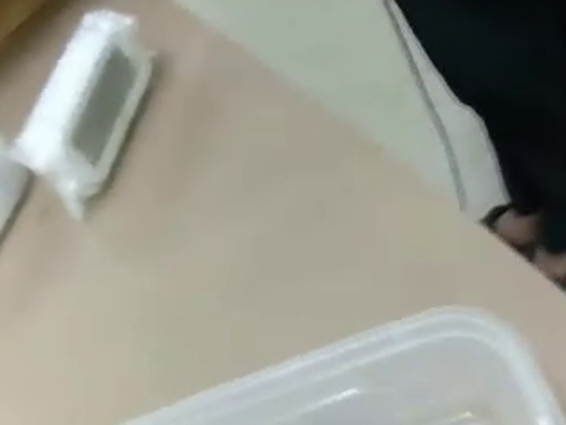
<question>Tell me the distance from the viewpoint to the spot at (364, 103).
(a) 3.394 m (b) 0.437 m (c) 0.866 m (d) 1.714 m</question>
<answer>d</answer>
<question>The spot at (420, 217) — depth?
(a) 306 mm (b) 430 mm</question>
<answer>b</answer>
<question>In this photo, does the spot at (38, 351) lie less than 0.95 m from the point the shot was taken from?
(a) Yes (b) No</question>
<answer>a</answer>
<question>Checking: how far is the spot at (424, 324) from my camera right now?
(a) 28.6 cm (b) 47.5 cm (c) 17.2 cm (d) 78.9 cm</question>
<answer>a</answer>
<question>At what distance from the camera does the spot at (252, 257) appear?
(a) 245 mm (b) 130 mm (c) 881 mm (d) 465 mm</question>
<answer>d</answer>
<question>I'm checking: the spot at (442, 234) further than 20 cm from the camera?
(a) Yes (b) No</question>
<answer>a</answer>
